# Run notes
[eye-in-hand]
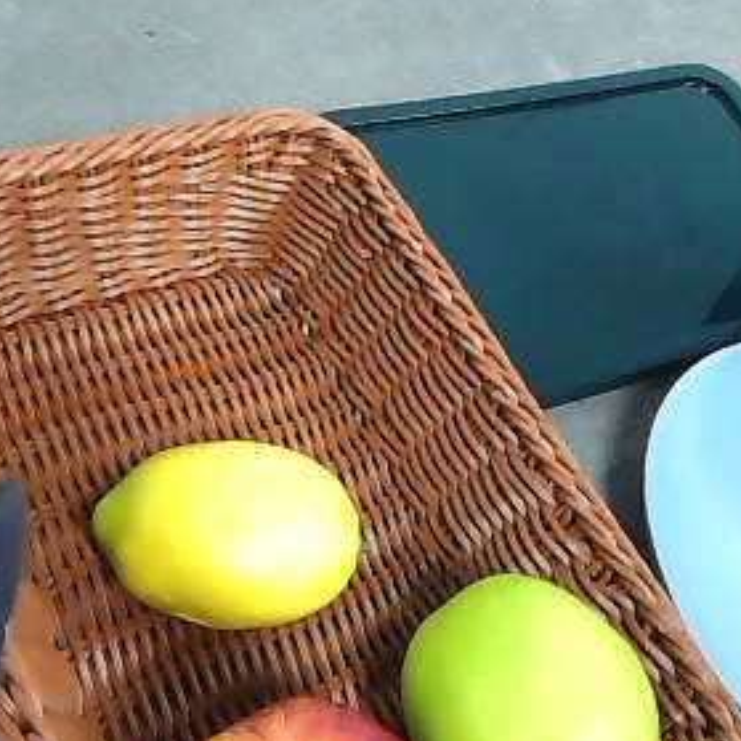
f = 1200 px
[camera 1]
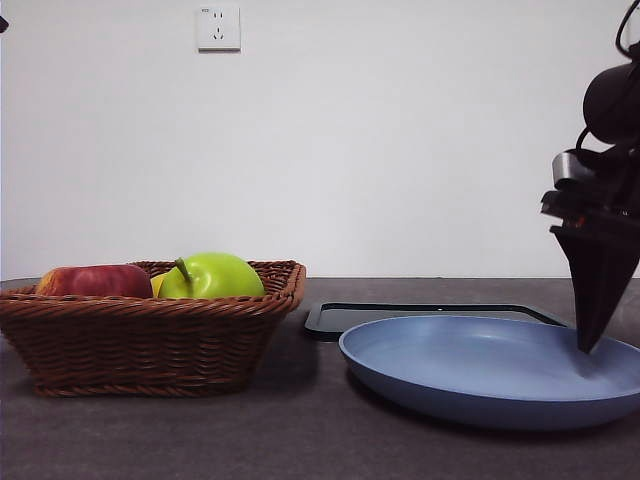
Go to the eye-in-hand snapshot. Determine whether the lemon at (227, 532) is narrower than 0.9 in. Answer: No.
